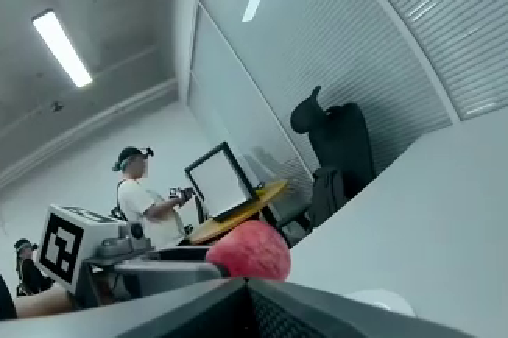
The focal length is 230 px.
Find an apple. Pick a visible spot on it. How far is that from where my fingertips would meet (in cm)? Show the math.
Where the fingertips would meet: pixel (239, 276), depth ≈ 10.7 cm
Apple: pixel (251, 254), depth ≈ 17.2 cm
Forward = object depth - fingertip depth = 17.2 - 10.7 = 6.5 cm
Right of the fingertips ≈ 0.5 cm
Down from the fingertips ≈ 1.4 cm
Straight-line distance = √(forward² + right² + down²) = √(6.5² + 0.5² + 1.4²) = 6.7 cm
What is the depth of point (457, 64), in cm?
59.6
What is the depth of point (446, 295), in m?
0.218
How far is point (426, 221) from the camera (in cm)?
37.3
